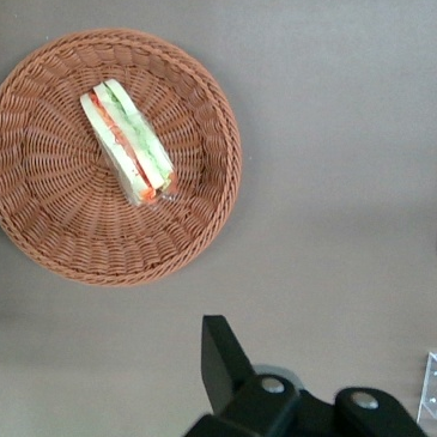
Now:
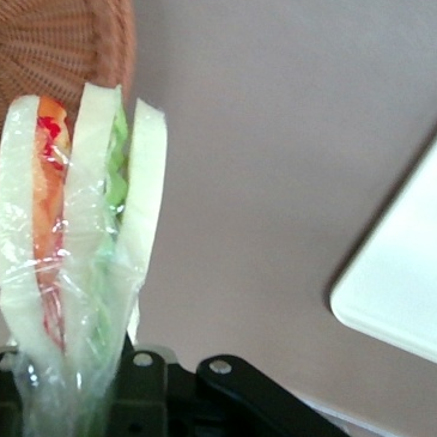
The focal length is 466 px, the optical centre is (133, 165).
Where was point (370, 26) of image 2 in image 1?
[386, 45]
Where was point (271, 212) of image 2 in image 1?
[371, 205]
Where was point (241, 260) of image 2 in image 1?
[364, 252]
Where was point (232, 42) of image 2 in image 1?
[293, 92]
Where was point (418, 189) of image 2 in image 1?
out of view
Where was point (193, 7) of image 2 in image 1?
[256, 80]
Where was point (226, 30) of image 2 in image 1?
[286, 86]
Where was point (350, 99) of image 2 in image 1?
[394, 100]
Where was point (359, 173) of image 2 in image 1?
[425, 149]
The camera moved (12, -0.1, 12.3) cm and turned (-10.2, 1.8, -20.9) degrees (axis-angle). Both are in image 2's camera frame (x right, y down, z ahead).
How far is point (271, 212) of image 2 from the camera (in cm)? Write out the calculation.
Same point in image 1: (371, 205)
Lens distortion: small
With the camera's turn undone = (371, 205) rotated by (10.2, -1.8, 20.9) degrees = (336, 201)
Disparity in x = 336 - 271 = 65 px
Pixels from centre = 336 - 133 = 203 px
Depth = (focal length * move right - pixels from centre * move ahead) / disparity = (466 * 12 - 203 * 12.3) / 65 = (5592 - 2496.9) / 65 = 3095.1 / 65 = 47.6 cm
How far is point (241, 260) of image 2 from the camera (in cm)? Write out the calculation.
Same point in image 1: (364, 252)
Lens distortion: small
With the camera's turn undone = (364, 252) rotated by (10.2, -1.8, 20.9) degrees = (310, 239)
Disparity in x = 310 - 241 = 69 px
Pixels from centre = 310 - 133 = 177 px
Depth = (focal length * move right - pixels from centre * move ahead) / disparity = (466 * 12 - 177 * 12.3) / 69 = (5592 - 2177.1) / 69 = 3414.9 / 69 = 49.5 cm
